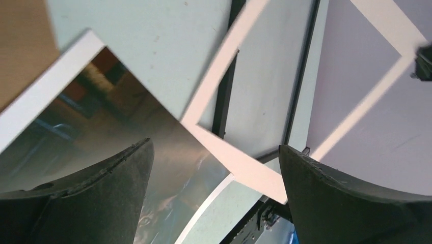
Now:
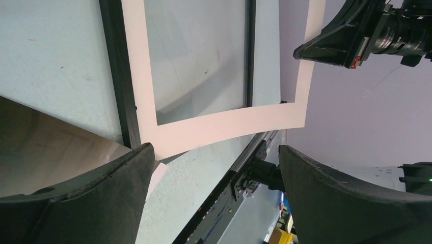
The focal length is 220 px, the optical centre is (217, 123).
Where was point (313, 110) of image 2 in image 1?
[334, 160]
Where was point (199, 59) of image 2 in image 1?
[262, 103]
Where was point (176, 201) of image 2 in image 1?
[221, 215]
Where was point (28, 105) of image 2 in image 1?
[174, 119]
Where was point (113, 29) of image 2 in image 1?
[226, 77]
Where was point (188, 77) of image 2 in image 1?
[253, 115]
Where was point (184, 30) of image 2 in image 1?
[259, 81]
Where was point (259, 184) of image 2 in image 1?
[278, 219]
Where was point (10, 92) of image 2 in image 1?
[170, 110]
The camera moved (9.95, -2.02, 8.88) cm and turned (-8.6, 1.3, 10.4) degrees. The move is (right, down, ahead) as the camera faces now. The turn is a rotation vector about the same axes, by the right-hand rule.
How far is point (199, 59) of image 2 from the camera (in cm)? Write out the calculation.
In image 1: (262, 103)
Lens distortion: small
Corrected for the turn = (262, 103) rotated by (8.6, -1.3, -10.4) degrees = (251, 62)
Shift in x = 251 - 199 = 52 px
Pixels from centre = 251 - 217 = 34 px
Depth = (focal length * move right - pixels from centre * move ahead) / shift = (220 * 9.95 - 34 * 8.88) / 52 = (2189 - 301.92) / 52 = 1887.08 / 52 = 36.3 cm
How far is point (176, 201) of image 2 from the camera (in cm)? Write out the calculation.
In image 1: (221, 215)
Lens distortion: small
Corrected for the turn = (221, 215) rotated by (8.6, -1.3, -10.4) degrees = (229, 177)
Shift in x = 229 - 176 = 53 px
Pixels from centre = 229 - 217 = 12 px
Depth = (focal length * move right - pixels from centre * move ahead) / shift = (220 * 9.95 - 12 * 8.88) / 53 = (2189 - 106.56) / 53 = 2082.44 / 53 = 39.3 cm
